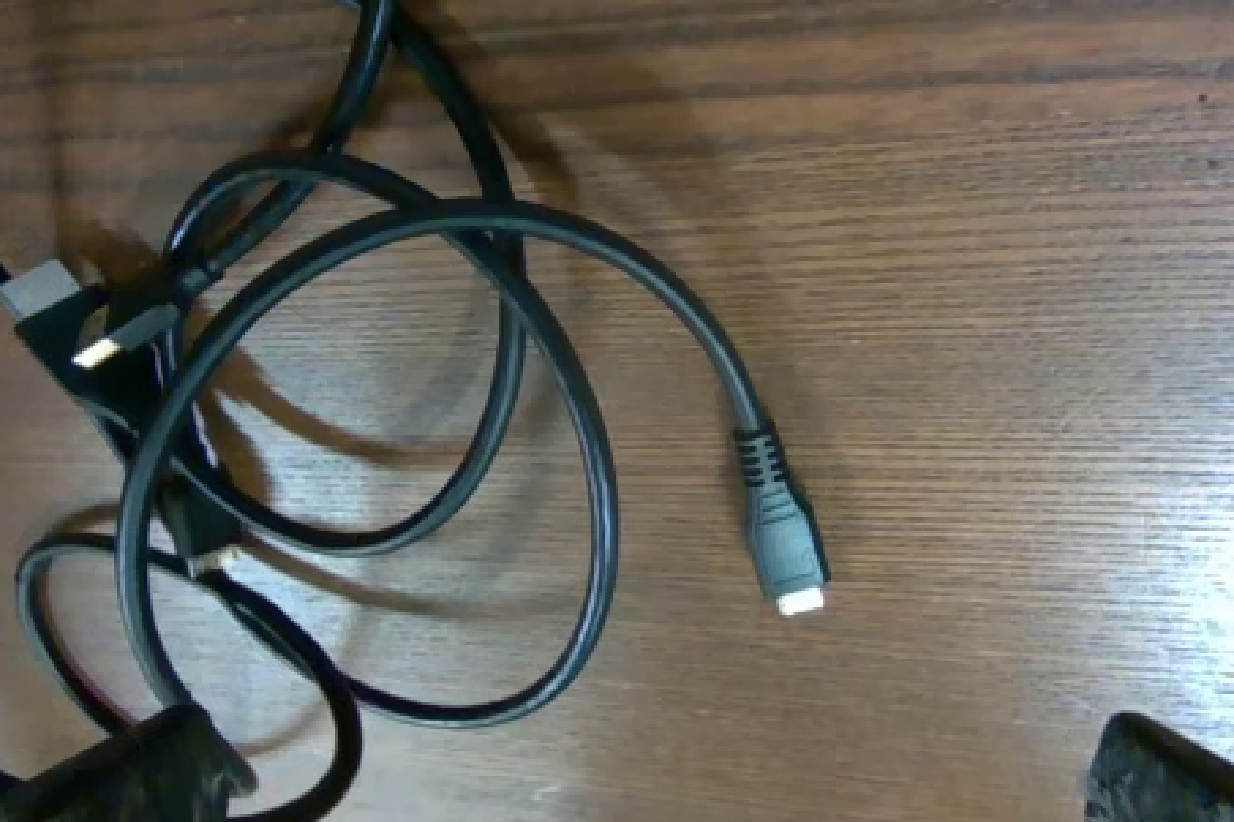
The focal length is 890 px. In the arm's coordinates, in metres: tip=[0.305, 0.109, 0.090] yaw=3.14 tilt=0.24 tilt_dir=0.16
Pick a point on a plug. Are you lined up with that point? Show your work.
Plug: pixel (785, 545)
Spot straight below the gripper: (768, 415)
Error right in the picture: about 0.006 m
Error up in the picture: about -0.026 m
Picture right, in the arm's axes = (cos(yaw), sin(yaw)) = (cos(3.14), sin(3.14)) = (-1.000, 0.002)
Picture up, in the arm's axes = (-sin(yaw), cos(yaw)) = (-0.002, -1.000)
Move = error right * picture right + error up * picture up = 0.006 * (-1.000, 0.002) + (-0.026) * (-0.002, -1.000) = (-0.006, 0.026) m
New position = tip + move = (0.305, 0.109) + (-0.006, 0.026) = (0.299, 0.135) m
Length of the move = sqrt((-0.006)^2 + 0.026^2) = 0.027 m
Lined up (within 0.02 m)? 0.027 >= 0.02, so no
